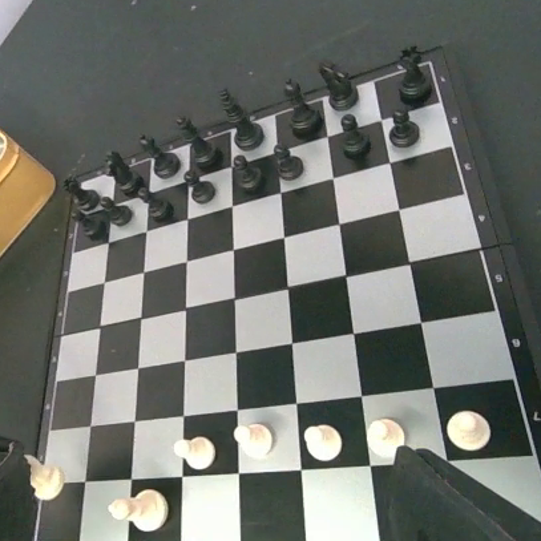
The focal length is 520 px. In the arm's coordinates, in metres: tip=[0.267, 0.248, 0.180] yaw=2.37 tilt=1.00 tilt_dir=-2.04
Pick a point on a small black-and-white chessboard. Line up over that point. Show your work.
Small black-and-white chessboard: pixel (342, 299)
Where the gripper would land: (368, 530)
Error right in the image ≈ 0.003 m
Error up in the image ≈ 0.109 m
Image right, in the arm's axes = (cos(yaw), sin(yaw)) = (cos(2.37), sin(2.37)) = (-0.717, 0.697)
Image up, in the arm's axes = (-sin(yaw), cos(yaw)) = (-0.697, -0.717)
Move = error right · image right + error up · image up = 0.003 · (-0.717, 0.697) + 0.109 · (-0.697, -0.717) = (-0.078, -0.076) m
New position = tip + move = (0.267, 0.248) + (-0.078, -0.076) = (0.189, 0.172) m
Length of the move = √((-0.078)² + (-0.076)²) = 0.109 m
Lined up before moving (within 0.02 m)? 0.109 ≥ 0.02, so no
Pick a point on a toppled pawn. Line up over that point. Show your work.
Toppled pawn: pixel (204, 190)
Where the gripper would land: (368, 530)
Error right in the image ≈ -0.071 m
Error up in the image ≈ 0.201 m
Image right, in the arm's axes = (cos(yaw), sin(yaw)) = (cos(2.37), sin(2.37)) = (-0.717, 0.697)
Image up, in the arm's axes = (-sin(yaw), cos(yaw)) = (-0.697, -0.717)
Move = error right · image right + error up · image up = -0.071 · (-0.717, 0.697) + 0.201 · (-0.697, -0.717) = (-0.089, -0.194) m
New position = tip + move = (0.267, 0.248) + (-0.089, -0.194) = (0.178, 0.054) m
Length of the move = √((-0.089)² + (-0.194)²) = 0.213 m
Lined up before moving (within 0.02 m)? 0.213 ≥ 0.02, so no
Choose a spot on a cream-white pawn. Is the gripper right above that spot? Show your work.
Cream-white pawn: pixel (146, 509)
Where the gripper would land: (368, 530)
Error right in the image ≈ -0.105 m
Error up in the image ≈ 0.012 m
Image right, in the arm's axes = (cos(yaw), sin(yaw)) = (cos(2.37), sin(2.37)) = (-0.717, 0.697)
Image up, in the arm's axes = (-sin(yaw), cos(yaw)) = (-0.697, -0.717)
Move = error right · image right + error up · image up = -0.105 · (-0.717, 0.697) + 0.012 · (-0.697, -0.717) = (0.067, -0.082) m
New position = tip + move = (0.267, 0.248) + (0.067, -0.082) = (0.334, 0.166) m
Length of the move = √(0.067² + (-0.082)²) = 0.106 m
Lined up (within 0.02 m)? 0.106 ≥ 0.02, so no
